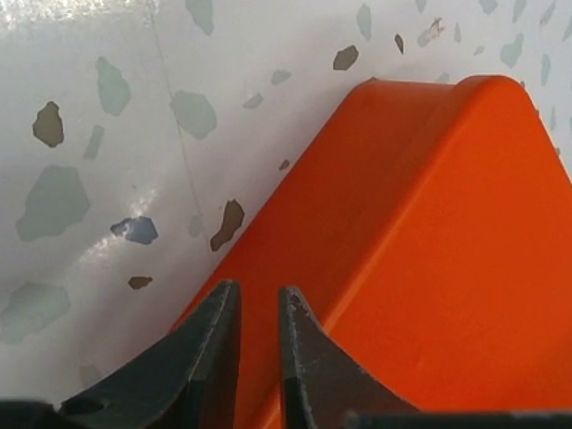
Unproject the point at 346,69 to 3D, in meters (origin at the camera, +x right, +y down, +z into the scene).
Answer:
(0.024, -0.058, 0.221)

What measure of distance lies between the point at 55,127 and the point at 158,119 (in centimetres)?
3.2

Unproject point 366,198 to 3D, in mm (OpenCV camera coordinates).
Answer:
(25, -5, 174)

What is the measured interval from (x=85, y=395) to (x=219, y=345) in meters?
0.03

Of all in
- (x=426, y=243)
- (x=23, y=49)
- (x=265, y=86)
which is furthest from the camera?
(x=265, y=86)

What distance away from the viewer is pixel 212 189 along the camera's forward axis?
195 mm

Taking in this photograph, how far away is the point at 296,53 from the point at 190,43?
4.3 cm

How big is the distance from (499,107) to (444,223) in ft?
0.14

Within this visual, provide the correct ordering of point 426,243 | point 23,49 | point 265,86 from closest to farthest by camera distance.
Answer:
point 23,49 → point 426,243 → point 265,86

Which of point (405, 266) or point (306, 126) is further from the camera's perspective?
point (306, 126)

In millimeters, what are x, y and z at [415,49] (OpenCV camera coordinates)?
(57, -72, 242)

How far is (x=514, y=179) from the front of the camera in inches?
7.53

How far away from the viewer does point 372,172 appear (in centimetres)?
17.9

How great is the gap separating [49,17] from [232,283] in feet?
0.29

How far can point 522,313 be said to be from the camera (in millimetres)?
213

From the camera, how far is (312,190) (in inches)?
7.65

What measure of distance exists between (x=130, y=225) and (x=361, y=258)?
7.5cm

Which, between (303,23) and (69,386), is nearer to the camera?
(69,386)

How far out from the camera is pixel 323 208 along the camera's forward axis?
0.604 feet

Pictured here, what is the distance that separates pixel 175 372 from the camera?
0.279 ft

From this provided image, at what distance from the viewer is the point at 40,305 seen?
0.17 metres

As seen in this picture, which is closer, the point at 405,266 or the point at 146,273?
the point at 405,266

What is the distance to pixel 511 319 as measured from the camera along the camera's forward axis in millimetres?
209
